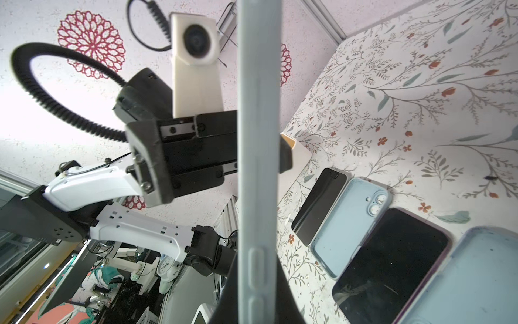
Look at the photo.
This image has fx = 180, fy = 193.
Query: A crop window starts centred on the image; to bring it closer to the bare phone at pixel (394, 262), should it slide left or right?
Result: right
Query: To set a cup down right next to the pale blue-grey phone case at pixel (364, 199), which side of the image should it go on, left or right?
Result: right
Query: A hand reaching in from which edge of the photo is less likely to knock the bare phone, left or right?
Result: left
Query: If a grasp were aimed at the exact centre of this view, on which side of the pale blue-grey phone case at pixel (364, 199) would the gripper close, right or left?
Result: left
